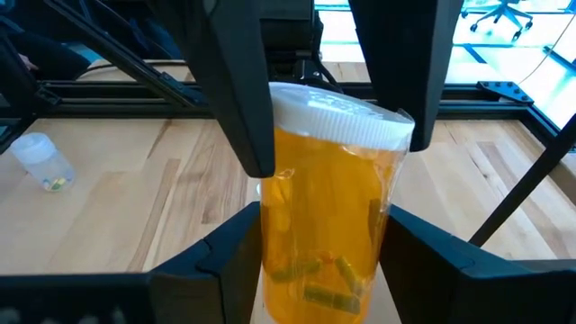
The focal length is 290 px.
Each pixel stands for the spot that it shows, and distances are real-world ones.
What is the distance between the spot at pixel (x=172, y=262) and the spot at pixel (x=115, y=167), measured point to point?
The 3D distance between the spot at pixel (x=172, y=262) and the spot at pixel (x=115, y=167) comes to 13.5 in.
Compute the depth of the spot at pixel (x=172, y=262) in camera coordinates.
Relative to the camera, the spot at pixel (x=172, y=262) sits at a depth of 2.5 in.
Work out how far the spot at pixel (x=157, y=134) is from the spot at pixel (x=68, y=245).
A straight line from the spot at pixel (x=157, y=134) to the spot at pixel (x=68, y=245) would be 6.6 in long.
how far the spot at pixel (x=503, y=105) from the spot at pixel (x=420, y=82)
From the spot at pixel (x=503, y=105) to the spot at pixel (x=420, y=82) it is 18.5 in.
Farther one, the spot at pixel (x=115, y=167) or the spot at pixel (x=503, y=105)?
Seen from the camera, of the spot at pixel (x=115, y=167) and the spot at pixel (x=503, y=105) the further one is the spot at pixel (x=503, y=105).
